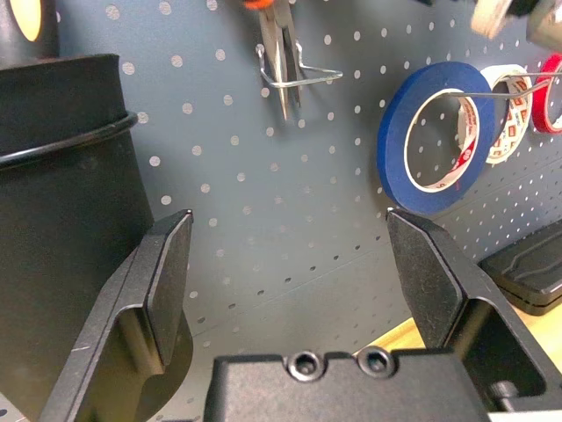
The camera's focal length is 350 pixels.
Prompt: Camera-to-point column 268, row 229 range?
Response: The distance from the camera to point column 268, row 229 is 25.9 cm.

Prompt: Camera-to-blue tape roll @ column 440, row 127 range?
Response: The distance from the camera to the blue tape roll @ column 440, row 127 is 31.4 cm.

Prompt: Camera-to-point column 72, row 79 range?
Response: The distance from the camera to point column 72, row 79 is 8.9 cm.

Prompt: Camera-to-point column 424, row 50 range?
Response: The distance from the camera to point column 424, row 50 is 27.8 cm.

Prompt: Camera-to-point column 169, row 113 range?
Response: The distance from the camera to point column 169, row 113 is 19.5 cm.

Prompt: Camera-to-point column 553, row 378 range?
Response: The distance from the camera to point column 553, row 378 is 6.6 cm.

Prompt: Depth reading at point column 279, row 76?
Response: The z-distance from the camera to point column 279, row 76 is 21.1 cm.

